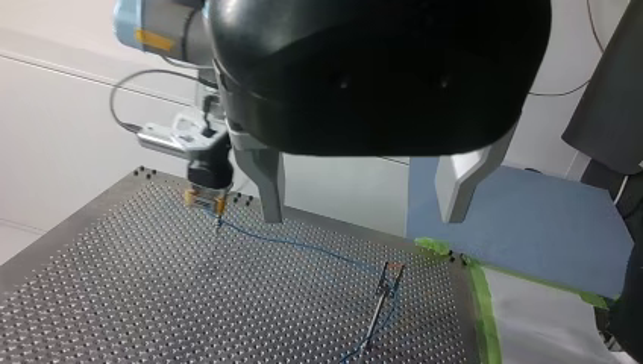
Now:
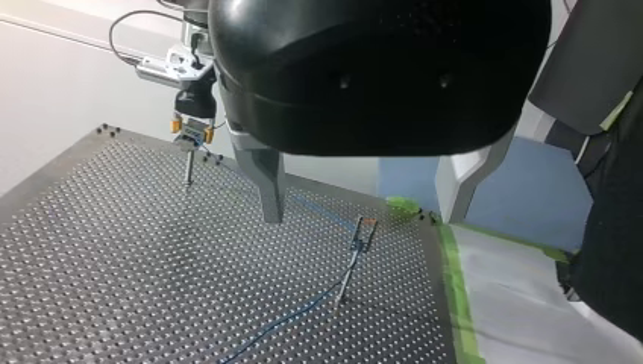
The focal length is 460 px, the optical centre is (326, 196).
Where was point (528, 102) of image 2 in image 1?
[562, 141]
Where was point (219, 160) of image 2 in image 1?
[249, 200]
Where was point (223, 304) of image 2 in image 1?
[247, 348]
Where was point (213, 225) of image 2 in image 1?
[240, 266]
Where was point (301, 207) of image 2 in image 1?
[328, 247]
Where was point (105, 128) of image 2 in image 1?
[142, 170]
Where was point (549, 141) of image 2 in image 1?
[585, 181]
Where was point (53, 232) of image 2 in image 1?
[87, 273]
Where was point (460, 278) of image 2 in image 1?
[492, 325]
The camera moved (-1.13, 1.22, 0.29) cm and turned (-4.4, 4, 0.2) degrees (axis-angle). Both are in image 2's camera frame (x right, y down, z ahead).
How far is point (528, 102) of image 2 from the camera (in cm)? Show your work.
Match in image 1: (562, 141)
Lens distortion: small
Without the rotation = (562, 141) rotated by (4.4, -4, -0.2) degrees = (525, 106)
Parallax in y = 106 - 102 = 4 px, too small to triangulate
Depth ≈ 167.3 cm
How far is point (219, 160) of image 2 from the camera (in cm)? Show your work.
Match in image 1: (249, 200)
Lens distortion: small
Without the rotation = (249, 200) rotated by (4.4, -4, -0.2) degrees = (215, 165)
Parallax in y = 165 - 160 = 5 px, too small to triangulate
Depth ≈ 108.0 cm
